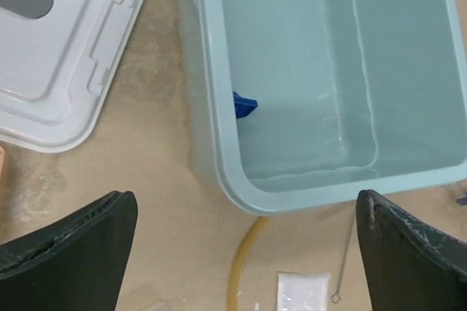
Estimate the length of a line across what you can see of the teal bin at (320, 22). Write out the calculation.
Physical span ≈ 22.9 cm
Edge pixels: (183, 54), (460, 28)
Apparent span = √((460 - 183)² + (54 - 28)²) = 278 px
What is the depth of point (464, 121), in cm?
33.1
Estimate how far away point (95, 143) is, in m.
0.34
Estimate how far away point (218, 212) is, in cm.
38.1
